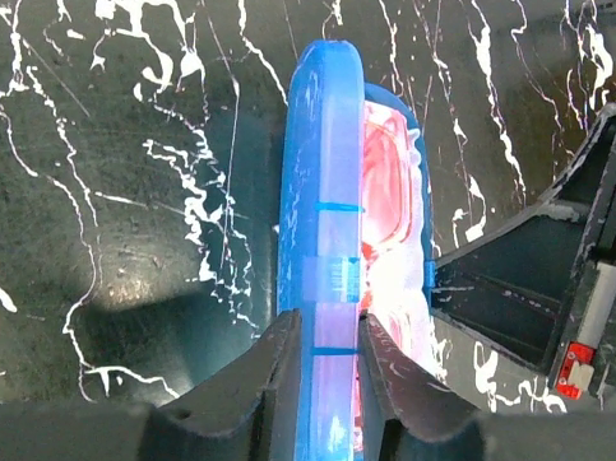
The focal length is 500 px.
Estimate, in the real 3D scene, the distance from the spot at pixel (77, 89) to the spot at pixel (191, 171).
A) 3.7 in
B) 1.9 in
B) 1.9 in

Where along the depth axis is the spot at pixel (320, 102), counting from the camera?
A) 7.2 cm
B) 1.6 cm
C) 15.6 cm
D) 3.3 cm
C) 15.6 cm

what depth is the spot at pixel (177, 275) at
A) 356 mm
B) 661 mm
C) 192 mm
C) 192 mm

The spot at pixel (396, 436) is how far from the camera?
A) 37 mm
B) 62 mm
B) 62 mm

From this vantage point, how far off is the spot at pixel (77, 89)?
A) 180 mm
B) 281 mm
A) 180 mm

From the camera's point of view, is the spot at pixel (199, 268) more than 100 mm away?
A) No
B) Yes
B) Yes

